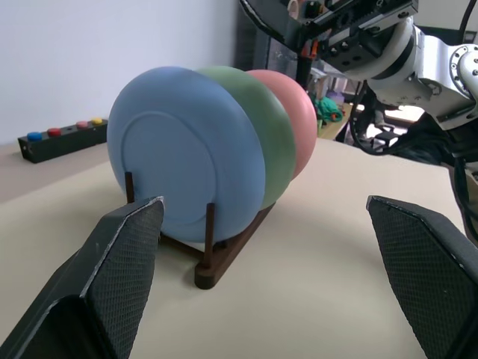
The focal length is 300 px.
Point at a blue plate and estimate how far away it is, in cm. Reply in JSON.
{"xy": [180, 132], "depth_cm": 25.5}
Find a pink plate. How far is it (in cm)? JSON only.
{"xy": [294, 99], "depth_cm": 37.8}
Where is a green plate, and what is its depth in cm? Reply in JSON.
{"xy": [266, 112], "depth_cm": 29.2}
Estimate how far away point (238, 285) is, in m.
0.30
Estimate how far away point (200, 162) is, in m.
0.26
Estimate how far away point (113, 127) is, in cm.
29.2
